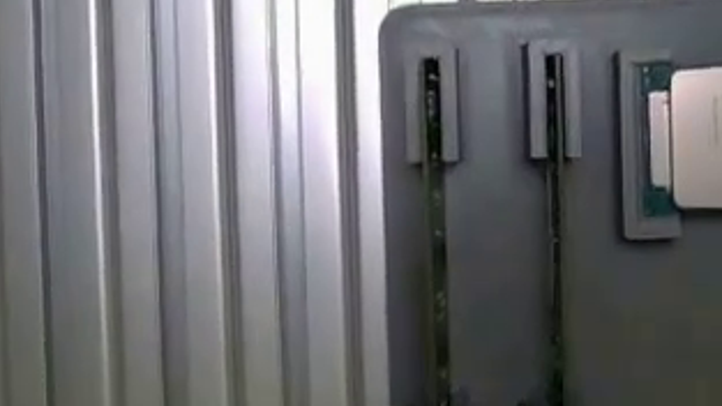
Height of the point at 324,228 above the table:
0.00 m
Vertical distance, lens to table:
0.30 m
